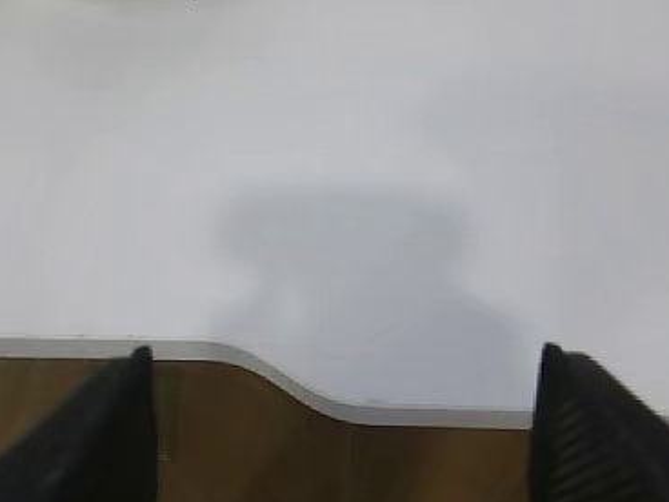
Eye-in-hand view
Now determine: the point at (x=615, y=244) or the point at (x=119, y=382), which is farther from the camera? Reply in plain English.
Of the point at (x=615, y=244) and the point at (x=119, y=382), the one farther from the camera is the point at (x=615, y=244).
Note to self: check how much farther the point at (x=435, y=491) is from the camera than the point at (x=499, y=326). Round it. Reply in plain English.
Seen from the camera, the point at (x=435, y=491) lies further off than the point at (x=499, y=326) by about 80 centimetres.
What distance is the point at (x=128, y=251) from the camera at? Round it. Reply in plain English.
In camera coordinates, the point at (x=128, y=251) has a depth of 37 centimetres.
